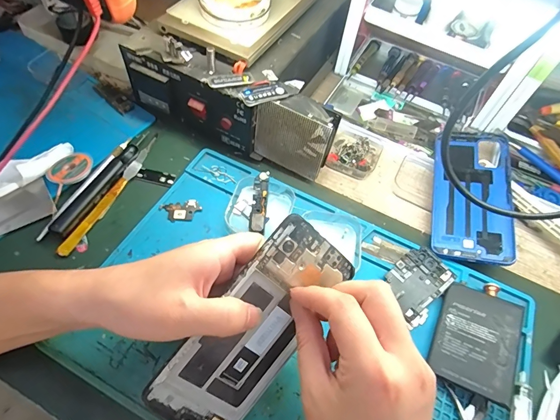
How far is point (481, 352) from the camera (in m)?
0.30
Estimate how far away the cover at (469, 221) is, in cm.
38.2
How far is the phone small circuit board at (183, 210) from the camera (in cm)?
36.4
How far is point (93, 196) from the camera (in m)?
0.35
